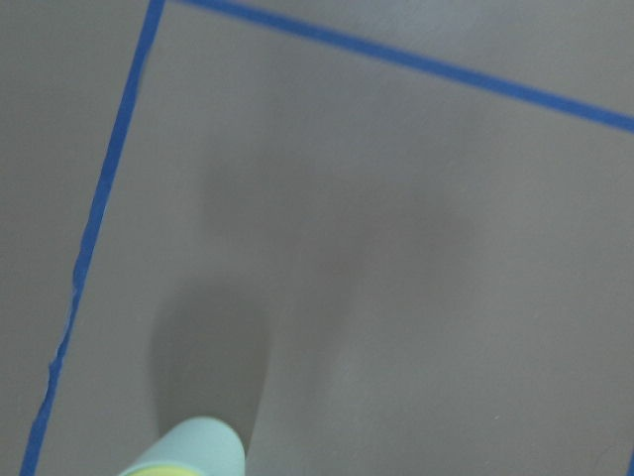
The camera depth at the point at (44,257) is 31.5 centimetres.
The depth of the point at (619,455) is 32.4 centimetres.
The camera is separated from the point at (237,155) by 31.6 centimetres.
Seen from the camera, the point at (80,71) lies at a depth of 31.2 centimetres.
Measured from the camera, the point at (264,381) is 31.9 centimetres away.
Relative to the camera, the point at (171,72) sits at a depth of 31.3 centimetres.
